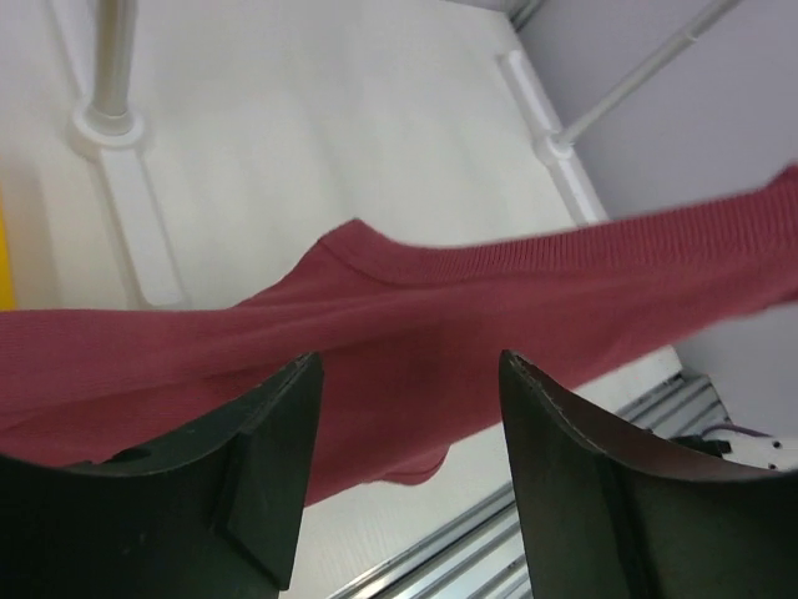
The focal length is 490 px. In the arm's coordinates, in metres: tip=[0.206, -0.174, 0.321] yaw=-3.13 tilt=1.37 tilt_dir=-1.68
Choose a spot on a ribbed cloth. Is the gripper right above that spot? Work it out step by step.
Ribbed cloth: pixel (408, 325)
Going straight down, the gripper lands at: (334, 406)
Error right in the picture ~ 0.015 m
Error up in the picture ~ 0.026 m
Picture right, in the arm's axes = (cos(yaw), sin(yaw)) = (cos(-3.13), sin(-3.13)) = (-1.000, -0.012)
Picture up, in the arm's axes = (-sin(yaw), cos(yaw)) = (0.012, -1.000)
Move = error right * picture right + error up * picture up = 0.015 * (-1.000, -0.012) + 0.026 * (0.012, -1.000) = (-0.015, -0.026) m
Goal = tip + move = (0.206, -0.174) + (-0.015, -0.026) = (0.191, -0.200) m
Distance to move = sqrt((-0.015)**2 + (-0.026)**2) = 0.030 m
Lined up (within 0.02 m)? 0.030 >= 0.02, so no
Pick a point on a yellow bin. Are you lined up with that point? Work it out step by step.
Yellow bin: pixel (6, 290)
Going straight down, the gripper lands at: (334, 406)
Error right in the picture ~ -0.160 m
Error up in the picture ~ 0.095 m
Picture right, in the arm's axes = (cos(yaw), sin(yaw)) = (cos(-3.13), sin(-3.13)) = (-1.000, -0.012)
Picture up, in the arm's axes = (-sin(yaw), cos(yaw)) = (0.012, -1.000)
Move = error right * picture right + error up * picture up = -0.160 * (-1.000, -0.012) + 0.095 * (0.012, -1.000) = (0.161, -0.093) m
Goal = tip + move = (0.206, -0.174) + (0.161, -0.093) = (0.367, -0.267) m
Distance to move = sqrt(0.161**2 + (-0.093)**2) = 0.186 m
Lined up (within 0.02 m)? 0.186 >= 0.02, so no
